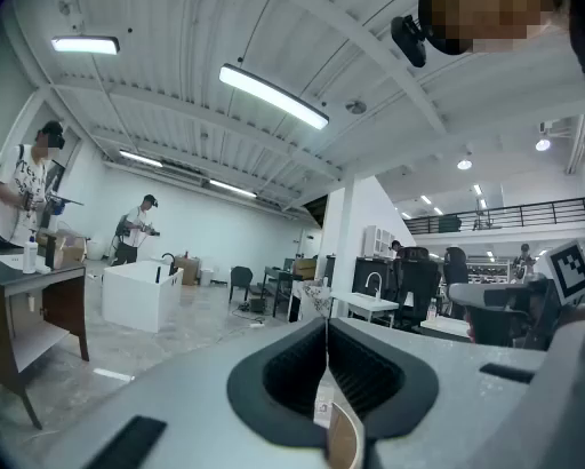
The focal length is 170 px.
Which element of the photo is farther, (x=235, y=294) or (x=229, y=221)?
(x=229, y=221)

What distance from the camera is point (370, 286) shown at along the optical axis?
2098mm

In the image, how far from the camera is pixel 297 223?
19.314 ft

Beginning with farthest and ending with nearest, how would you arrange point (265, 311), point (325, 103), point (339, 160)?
1. point (265, 311)
2. point (339, 160)
3. point (325, 103)

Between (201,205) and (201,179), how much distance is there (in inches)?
28.49

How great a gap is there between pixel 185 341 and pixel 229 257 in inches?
133.15

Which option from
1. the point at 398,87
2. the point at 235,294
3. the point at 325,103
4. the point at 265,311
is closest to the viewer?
the point at 398,87

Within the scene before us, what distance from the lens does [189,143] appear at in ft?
9.825

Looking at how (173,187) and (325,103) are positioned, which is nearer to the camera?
(325,103)

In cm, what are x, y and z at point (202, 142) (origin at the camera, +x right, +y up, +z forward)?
(-172.9, 170.6, 293.3)

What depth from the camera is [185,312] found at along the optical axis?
2361 mm

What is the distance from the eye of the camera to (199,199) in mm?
4593

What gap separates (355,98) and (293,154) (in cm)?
142.8

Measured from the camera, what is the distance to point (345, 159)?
267.0 centimetres

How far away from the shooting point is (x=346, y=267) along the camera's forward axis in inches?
93.30

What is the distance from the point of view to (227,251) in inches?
192.29

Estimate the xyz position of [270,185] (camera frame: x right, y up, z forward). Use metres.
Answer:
(-0.563, 1.192, 4.203)

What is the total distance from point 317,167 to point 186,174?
11.340 ft

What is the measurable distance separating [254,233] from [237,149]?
8.865ft

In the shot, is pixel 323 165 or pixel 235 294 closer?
pixel 323 165

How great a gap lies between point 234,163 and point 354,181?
8.336 ft

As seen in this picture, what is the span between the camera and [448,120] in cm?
123.6

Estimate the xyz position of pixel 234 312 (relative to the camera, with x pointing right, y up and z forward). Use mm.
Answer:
(-1027, -1345, 2842)
